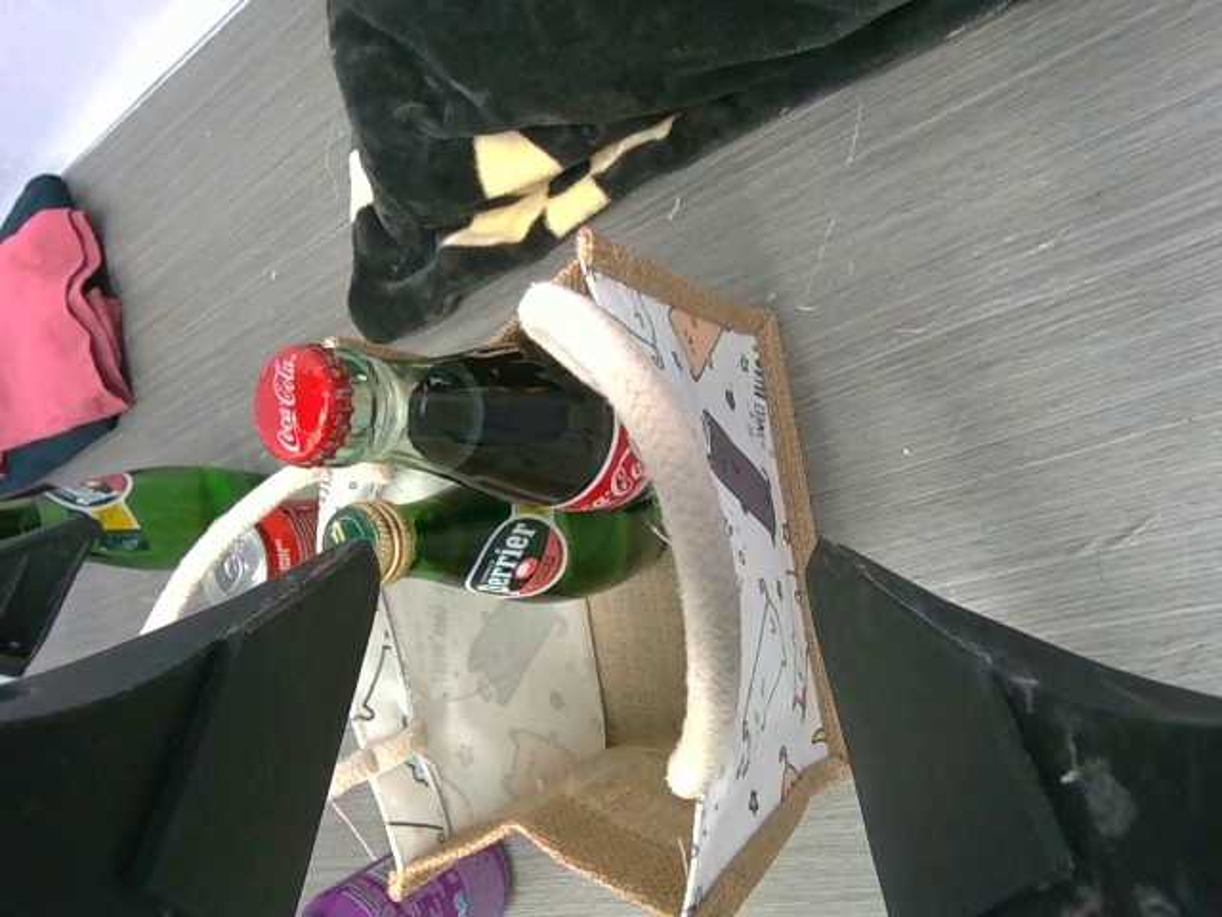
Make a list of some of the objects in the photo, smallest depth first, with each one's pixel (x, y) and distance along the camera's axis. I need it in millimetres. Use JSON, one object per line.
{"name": "burlap tote bag", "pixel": [720, 725], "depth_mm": 146}
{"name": "Coca-Cola glass bottle", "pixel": [506, 421], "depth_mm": 211}
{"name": "green glass bottle", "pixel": [463, 537], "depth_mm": 267}
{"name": "black blanket", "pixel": [485, 132], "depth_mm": 368}
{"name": "pink folded cloth", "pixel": [60, 339], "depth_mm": 612}

